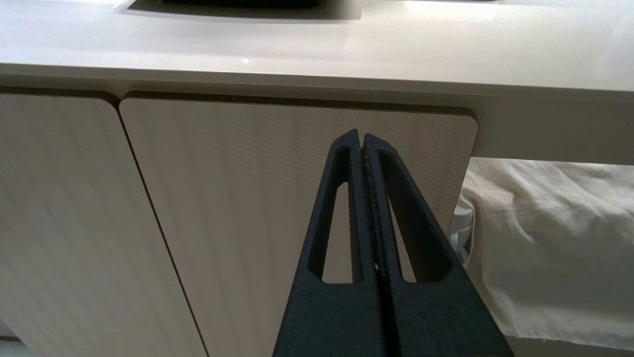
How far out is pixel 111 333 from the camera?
92.7 centimetres

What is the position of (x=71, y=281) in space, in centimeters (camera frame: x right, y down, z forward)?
(-43.1, 18.0, 79.4)

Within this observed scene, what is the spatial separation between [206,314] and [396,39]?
594 mm

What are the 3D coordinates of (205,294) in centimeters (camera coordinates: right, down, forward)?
(-19.2, 19.9, 78.0)

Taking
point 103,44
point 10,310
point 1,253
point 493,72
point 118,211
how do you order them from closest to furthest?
point 493,72
point 103,44
point 118,211
point 1,253
point 10,310

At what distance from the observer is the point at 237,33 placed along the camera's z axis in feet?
1.759

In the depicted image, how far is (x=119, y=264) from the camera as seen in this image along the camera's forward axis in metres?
0.738

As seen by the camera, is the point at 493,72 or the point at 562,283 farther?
the point at 562,283

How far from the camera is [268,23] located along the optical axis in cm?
55.9

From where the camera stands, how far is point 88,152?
0.563 metres

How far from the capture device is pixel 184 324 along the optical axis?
866mm

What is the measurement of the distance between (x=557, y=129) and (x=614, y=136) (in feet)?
0.207

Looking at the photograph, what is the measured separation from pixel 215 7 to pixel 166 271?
0.421m

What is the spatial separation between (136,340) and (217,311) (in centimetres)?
24.9

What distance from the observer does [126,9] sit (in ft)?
1.920

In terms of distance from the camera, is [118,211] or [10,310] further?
[10,310]

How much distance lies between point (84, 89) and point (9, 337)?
1064mm

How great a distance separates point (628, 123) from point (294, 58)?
36.8 cm

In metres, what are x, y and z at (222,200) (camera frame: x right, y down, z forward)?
(-0.127, 0.030, 0.604)

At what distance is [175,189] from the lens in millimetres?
597

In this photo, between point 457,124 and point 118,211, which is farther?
point 118,211

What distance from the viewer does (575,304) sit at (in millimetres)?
807

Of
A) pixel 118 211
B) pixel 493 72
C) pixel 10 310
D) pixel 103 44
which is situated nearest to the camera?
pixel 493 72
